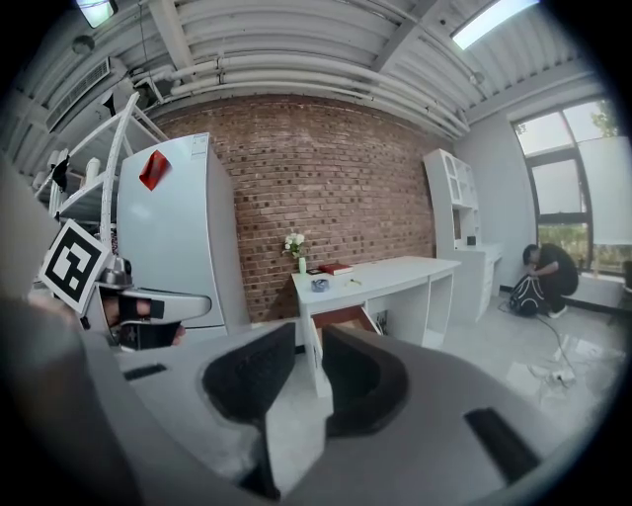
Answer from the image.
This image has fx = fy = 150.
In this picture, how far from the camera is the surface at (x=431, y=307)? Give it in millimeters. 1086 mm
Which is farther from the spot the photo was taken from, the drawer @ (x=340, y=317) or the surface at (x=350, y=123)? the surface at (x=350, y=123)
